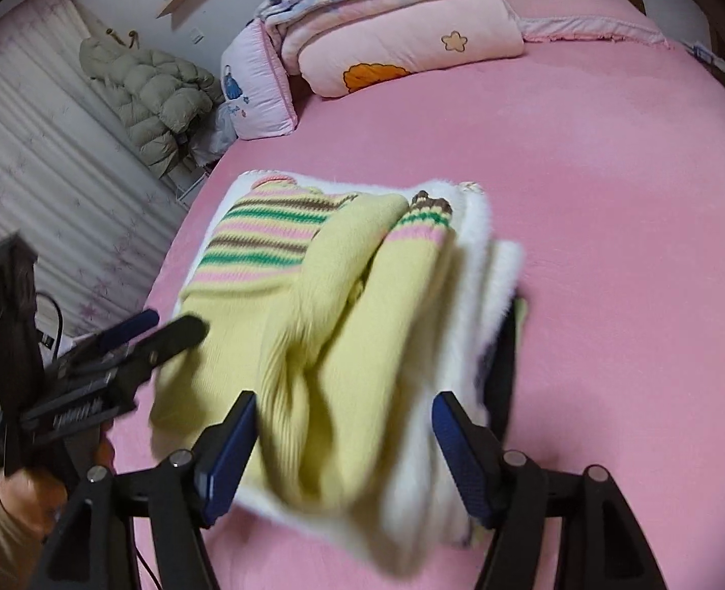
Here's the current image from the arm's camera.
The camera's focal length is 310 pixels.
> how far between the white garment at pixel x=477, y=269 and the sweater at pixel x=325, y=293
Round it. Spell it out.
eleven centimetres
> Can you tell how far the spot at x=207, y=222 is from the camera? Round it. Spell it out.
seventy-six centimetres
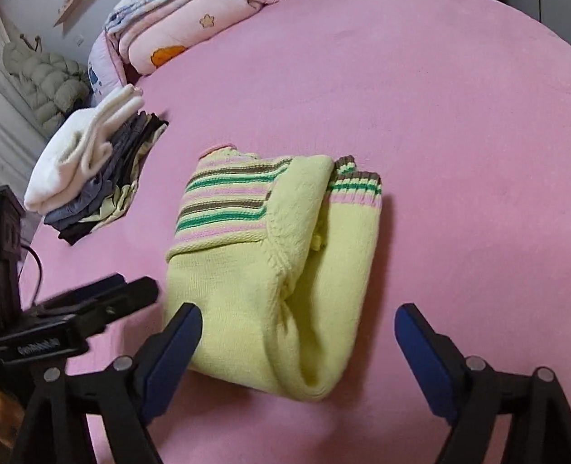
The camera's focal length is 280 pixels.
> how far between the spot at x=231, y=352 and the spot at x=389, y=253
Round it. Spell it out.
thirteen centimetres
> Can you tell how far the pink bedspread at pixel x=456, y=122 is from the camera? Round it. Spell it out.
twenty-three centimetres
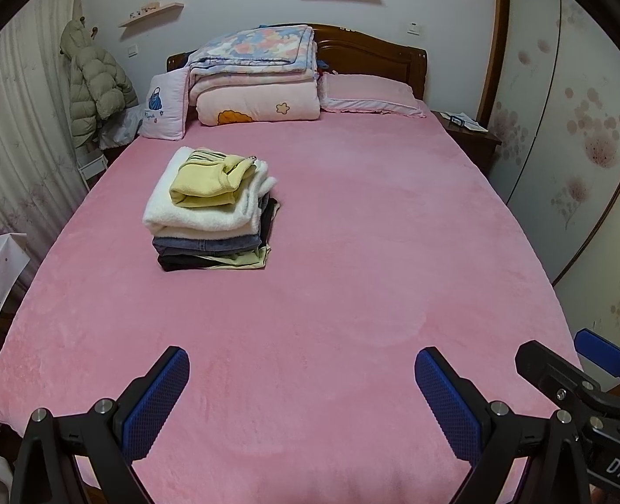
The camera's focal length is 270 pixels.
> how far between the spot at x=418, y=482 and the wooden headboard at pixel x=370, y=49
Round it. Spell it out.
two hundred one centimetres
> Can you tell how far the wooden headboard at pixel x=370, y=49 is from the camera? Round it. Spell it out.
one hundred thirty-seven centimetres
